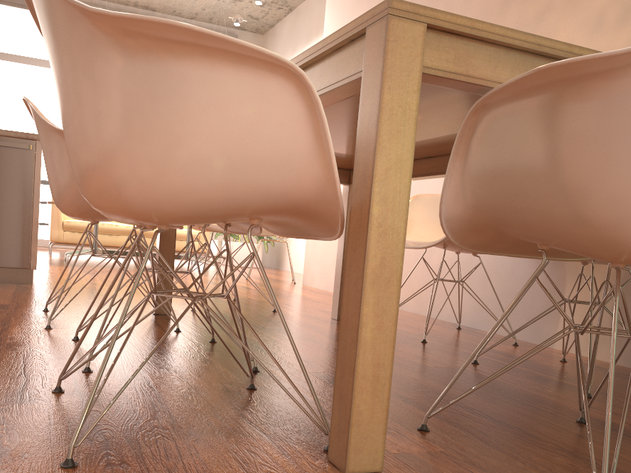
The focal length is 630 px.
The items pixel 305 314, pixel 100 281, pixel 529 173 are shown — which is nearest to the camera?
pixel 529 173

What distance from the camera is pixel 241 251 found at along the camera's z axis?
26.0ft

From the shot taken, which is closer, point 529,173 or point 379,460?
point 379,460

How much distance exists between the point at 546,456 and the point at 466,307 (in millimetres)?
2289

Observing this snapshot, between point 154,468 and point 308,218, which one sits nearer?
point 154,468

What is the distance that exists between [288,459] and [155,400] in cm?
45

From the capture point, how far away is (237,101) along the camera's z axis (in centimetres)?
107

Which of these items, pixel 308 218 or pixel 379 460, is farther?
pixel 308 218

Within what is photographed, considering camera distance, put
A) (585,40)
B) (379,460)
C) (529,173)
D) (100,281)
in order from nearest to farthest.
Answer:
(379,460) → (529,173) → (585,40) → (100,281)

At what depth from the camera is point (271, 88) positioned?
3.55 feet

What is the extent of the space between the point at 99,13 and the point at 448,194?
735mm

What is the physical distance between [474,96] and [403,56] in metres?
0.55

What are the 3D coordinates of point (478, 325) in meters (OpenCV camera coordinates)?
(0.89, 0.49, 3.43)

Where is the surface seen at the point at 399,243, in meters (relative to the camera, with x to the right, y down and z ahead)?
(0.15, 0.01, 1.10)

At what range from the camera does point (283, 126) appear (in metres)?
1.10

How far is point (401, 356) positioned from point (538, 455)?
3.48ft

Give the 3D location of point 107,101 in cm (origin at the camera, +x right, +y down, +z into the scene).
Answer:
(-35, -22, 106)

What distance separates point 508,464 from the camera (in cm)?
121

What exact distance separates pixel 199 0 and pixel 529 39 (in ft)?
26.2

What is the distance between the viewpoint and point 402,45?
1.09m

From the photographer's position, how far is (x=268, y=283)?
1.25m

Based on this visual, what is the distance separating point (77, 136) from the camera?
3.70ft

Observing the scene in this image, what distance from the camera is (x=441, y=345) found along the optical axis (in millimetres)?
2712
